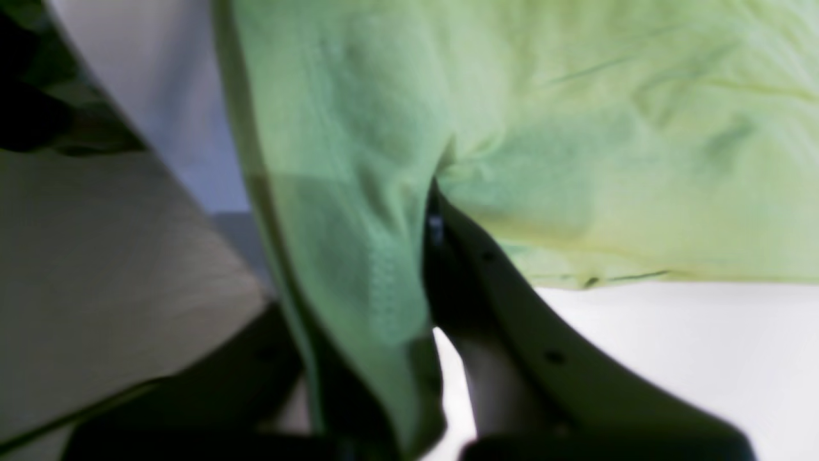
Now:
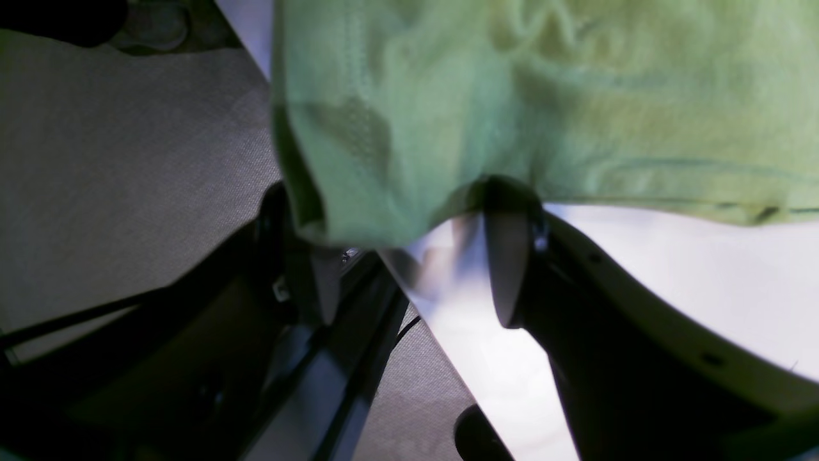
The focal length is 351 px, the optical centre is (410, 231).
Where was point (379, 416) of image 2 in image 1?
out of view
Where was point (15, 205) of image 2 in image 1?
out of view
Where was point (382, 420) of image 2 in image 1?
out of view
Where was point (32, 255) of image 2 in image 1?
out of view
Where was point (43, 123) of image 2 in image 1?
out of view
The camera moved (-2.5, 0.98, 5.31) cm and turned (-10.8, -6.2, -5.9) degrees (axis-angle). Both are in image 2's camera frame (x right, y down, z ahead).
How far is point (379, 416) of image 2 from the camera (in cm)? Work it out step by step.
Same point in image 1: out of view, so can't triangulate
Depth ≈ 100.5 cm
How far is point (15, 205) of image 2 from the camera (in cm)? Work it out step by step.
Same point in image 1: out of view, so can't triangulate
Depth ≈ 104.1 cm
